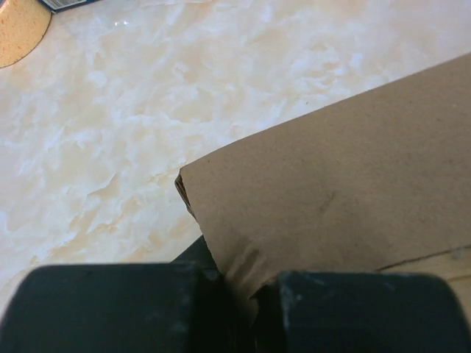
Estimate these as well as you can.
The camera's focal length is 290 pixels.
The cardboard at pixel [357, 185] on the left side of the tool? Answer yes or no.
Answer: No.
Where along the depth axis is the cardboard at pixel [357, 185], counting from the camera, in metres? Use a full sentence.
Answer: Measured from the camera, the cardboard at pixel [357, 185] is 0.079m away.
